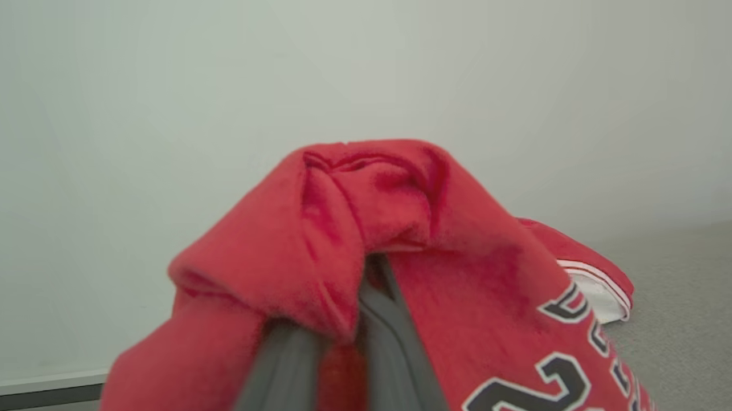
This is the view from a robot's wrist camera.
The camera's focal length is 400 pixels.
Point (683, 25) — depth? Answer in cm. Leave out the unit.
69.1
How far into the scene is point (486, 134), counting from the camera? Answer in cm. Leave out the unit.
70.6
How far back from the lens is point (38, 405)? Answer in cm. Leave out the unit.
71.2
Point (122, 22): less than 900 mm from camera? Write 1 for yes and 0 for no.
1
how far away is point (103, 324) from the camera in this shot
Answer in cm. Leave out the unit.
69.0
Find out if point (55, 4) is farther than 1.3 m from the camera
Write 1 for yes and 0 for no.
0
